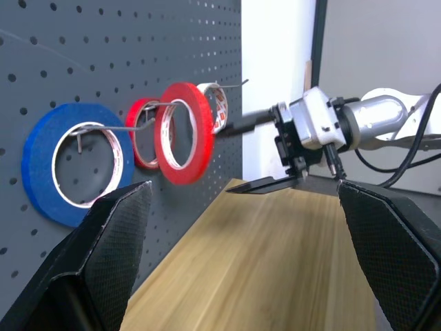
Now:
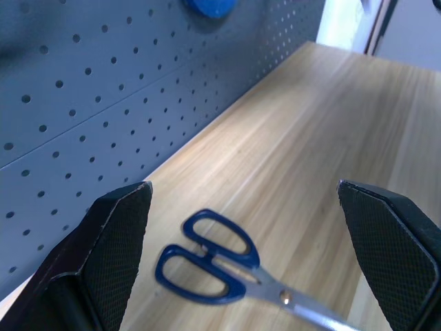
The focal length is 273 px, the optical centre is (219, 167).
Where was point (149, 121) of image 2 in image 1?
out of view
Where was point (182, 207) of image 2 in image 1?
out of view
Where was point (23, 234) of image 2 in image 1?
out of view
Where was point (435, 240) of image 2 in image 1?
on the gripper
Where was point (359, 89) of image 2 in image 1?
[282, 232]
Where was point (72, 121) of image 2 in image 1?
out of view
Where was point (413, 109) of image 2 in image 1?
[335, 252]
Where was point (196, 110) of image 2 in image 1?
hidden
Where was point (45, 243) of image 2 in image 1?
out of view
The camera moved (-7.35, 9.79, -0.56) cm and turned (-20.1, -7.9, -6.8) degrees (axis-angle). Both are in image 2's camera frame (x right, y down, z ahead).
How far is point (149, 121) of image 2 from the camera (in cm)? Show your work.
Same point in image 1: out of view, so can't triangulate
Estimated depth ≈ 28.8 cm
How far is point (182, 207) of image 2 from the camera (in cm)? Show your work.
Same point in image 1: out of view, so can't triangulate
Estimated depth ≈ 28.4 cm
